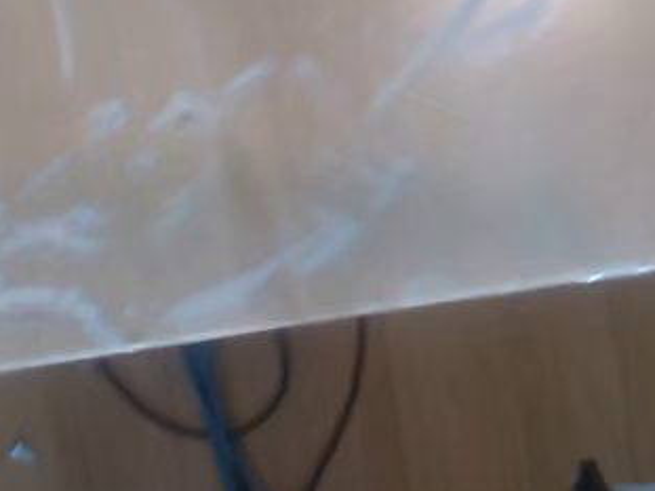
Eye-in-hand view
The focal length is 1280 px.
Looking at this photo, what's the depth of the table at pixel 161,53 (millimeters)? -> approximately 362mm
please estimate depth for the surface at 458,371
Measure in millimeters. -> approximately 1164mm
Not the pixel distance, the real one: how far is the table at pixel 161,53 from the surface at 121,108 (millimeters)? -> approximately 20mm
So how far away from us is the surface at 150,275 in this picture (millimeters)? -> approximately 371mm
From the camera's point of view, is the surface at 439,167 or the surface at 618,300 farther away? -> the surface at 618,300
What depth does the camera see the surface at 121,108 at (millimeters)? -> approximately 364mm
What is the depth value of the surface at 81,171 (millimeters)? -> approximately 367mm
